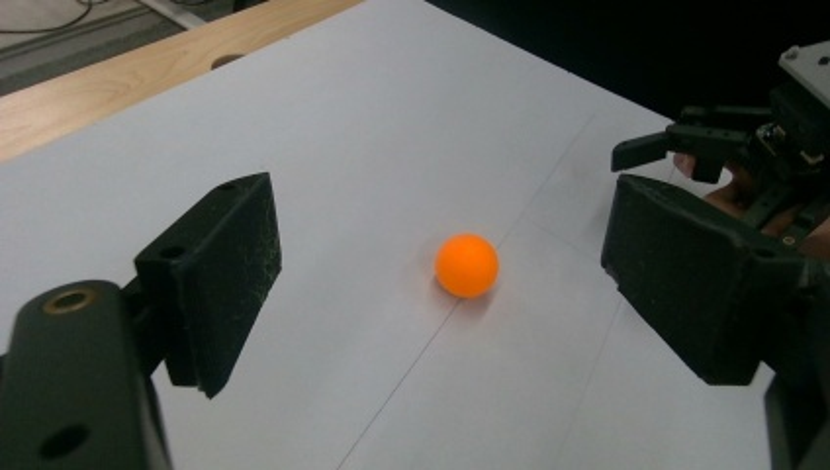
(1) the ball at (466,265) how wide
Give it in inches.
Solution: About 1.5 inches
